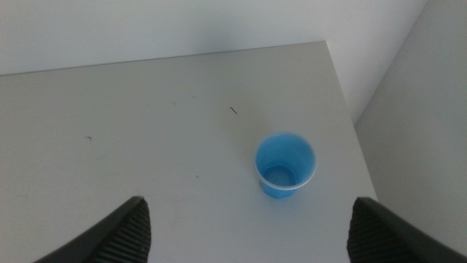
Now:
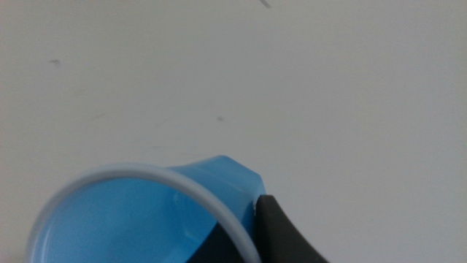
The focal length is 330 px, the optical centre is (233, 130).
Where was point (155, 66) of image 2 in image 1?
[142, 142]
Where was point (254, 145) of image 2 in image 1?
[209, 194]
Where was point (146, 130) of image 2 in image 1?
[131, 185]
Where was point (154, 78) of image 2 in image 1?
[141, 150]
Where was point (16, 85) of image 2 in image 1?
[32, 153]
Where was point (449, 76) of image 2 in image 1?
[329, 152]
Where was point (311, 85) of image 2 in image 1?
[247, 156]
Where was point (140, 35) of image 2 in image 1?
[134, 123]
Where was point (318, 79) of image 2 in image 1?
[251, 153]
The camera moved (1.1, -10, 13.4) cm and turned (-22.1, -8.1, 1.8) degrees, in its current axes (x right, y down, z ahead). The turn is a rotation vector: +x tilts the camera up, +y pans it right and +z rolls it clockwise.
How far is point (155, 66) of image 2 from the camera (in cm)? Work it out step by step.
In image 1: (142, 142)
Lens distortion: small
Corrected for the turn = (142, 142) rotated by (22.1, 8.1, -1.8) degrees = (186, 14)
Disparity in y = 14 - 66 = -52 px
Pixels from centre = 14 - 130 = -116 px
Depth = (focal length * move down - pixels from centre * move ahead) / disparity = (330 * (-10) - (-116) * 13.4) / (-52) = (-3300 - (-1554.4)) / (-52) = -1745.6 / (-52) = 33.6 cm
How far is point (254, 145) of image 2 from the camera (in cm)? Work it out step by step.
In image 1: (209, 194)
Lens distortion: small
Corrected for the turn = (209, 194) rotated by (22.1, 8.1, -1.8) degrees = (256, 65)
Disparity in y = 65 - 145 = -80 px
Pixels from centre = 65 - 130 = -65 px
Depth = (focal length * move down - pixels from centre * move ahead) / disparity = (330 * (-10) - (-65) * 13.4) / (-80) = (-3300 - (-871)) / (-80) = -2429 / (-80) = 30.4 cm
